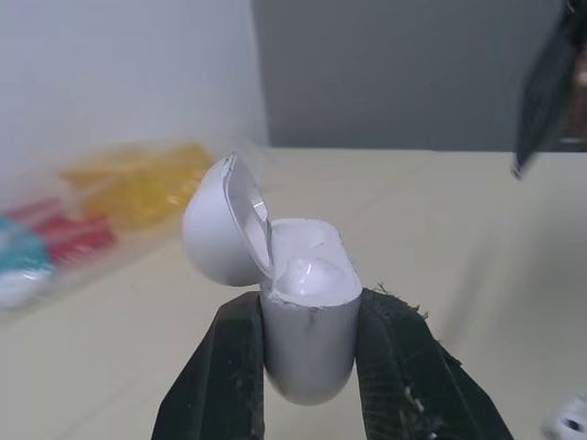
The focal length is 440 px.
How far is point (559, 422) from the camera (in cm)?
18.8
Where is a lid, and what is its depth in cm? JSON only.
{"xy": [226, 225], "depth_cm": 8.1}
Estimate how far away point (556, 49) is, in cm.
16.9
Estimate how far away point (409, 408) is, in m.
0.062
